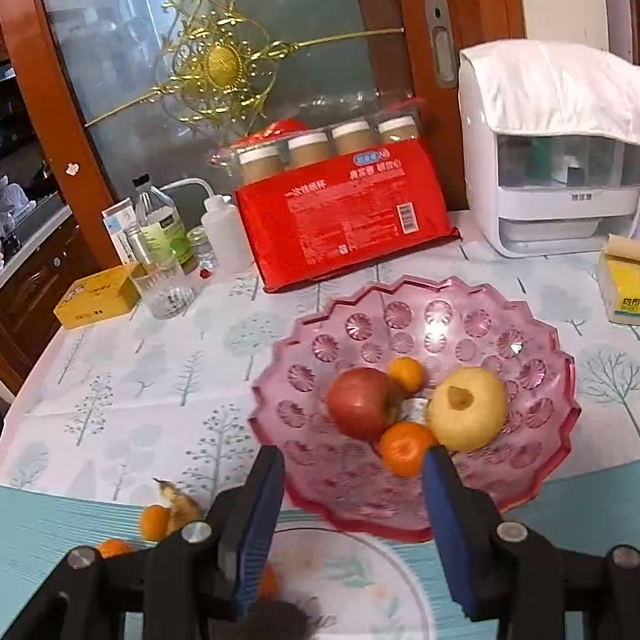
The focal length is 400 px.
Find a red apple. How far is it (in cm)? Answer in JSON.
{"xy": [363, 401], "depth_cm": 33.2}
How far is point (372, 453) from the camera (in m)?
0.356
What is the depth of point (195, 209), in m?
0.635
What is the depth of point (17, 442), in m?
0.447
